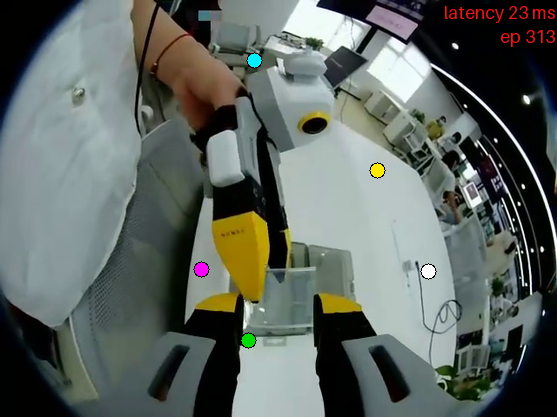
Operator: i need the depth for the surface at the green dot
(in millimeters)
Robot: ~249 mm
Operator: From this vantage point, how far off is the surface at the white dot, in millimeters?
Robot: ~534 mm
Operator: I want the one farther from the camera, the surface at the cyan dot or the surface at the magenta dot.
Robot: the surface at the cyan dot
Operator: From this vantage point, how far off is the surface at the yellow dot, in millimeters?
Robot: ~691 mm
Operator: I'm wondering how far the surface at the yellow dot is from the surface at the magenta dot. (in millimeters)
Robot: ~738 mm
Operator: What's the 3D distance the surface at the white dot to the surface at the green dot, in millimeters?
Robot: ~715 mm
